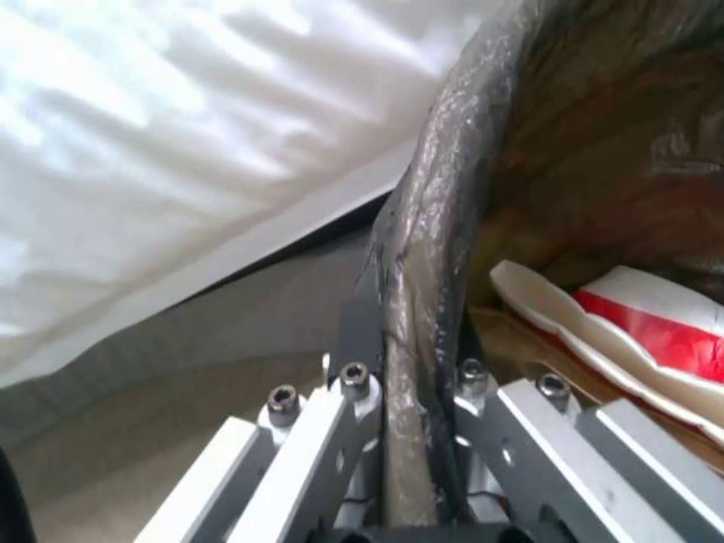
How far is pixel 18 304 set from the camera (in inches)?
13.65

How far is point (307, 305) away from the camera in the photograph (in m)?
0.544

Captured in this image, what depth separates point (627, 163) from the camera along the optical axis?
0.604 ft

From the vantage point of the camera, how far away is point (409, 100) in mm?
354

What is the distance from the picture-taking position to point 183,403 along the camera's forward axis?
0.629m

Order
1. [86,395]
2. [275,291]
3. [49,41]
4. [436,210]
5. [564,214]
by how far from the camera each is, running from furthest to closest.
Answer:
[86,395]
[275,291]
[49,41]
[564,214]
[436,210]

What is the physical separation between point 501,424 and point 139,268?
383 mm

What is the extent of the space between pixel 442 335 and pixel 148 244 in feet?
1.139

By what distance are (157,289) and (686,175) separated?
0.442 m

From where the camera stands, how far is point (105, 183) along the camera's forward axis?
12.87 inches

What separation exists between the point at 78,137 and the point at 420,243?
0.335 m

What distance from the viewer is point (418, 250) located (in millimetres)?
107

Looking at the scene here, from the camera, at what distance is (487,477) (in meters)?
0.098

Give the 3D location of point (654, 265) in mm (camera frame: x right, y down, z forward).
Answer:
(177, -4, 218)

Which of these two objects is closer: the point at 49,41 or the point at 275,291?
the point at 49,41

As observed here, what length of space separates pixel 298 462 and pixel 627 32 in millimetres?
165

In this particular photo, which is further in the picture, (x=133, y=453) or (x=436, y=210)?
(x=133, y=453)

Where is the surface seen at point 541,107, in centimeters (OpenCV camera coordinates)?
(7.7, -5.3, 15.6)

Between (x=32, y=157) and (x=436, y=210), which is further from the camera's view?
(x=32, y=157)

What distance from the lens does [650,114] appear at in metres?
0.168

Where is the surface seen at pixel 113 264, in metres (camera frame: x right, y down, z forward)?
(-0.243, -0.007, 0.361)

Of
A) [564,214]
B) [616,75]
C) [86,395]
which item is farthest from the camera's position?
[86,395]

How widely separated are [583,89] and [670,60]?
3.5 centimetres
